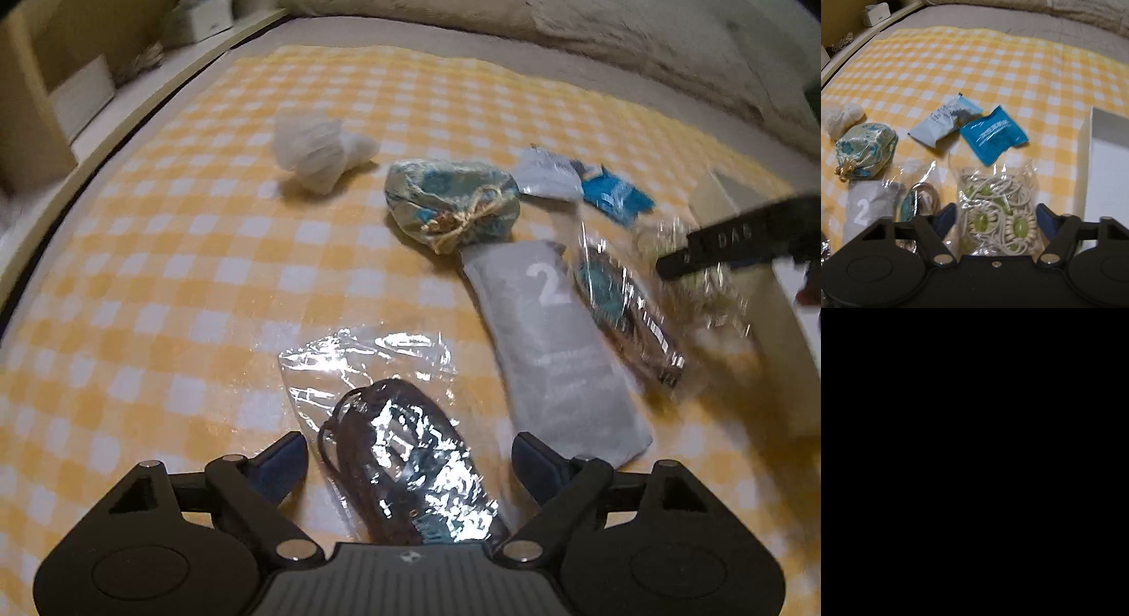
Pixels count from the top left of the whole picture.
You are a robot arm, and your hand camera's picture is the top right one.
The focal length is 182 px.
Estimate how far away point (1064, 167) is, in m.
0.206
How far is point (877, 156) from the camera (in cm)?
17.8
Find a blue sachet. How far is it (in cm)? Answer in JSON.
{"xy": [994, 135], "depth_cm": 21.3}
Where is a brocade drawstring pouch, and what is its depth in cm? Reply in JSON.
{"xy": [867, 148], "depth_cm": 17.1}
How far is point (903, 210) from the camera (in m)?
0.172
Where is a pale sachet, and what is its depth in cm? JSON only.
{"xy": [945, 120], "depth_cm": 21.7}
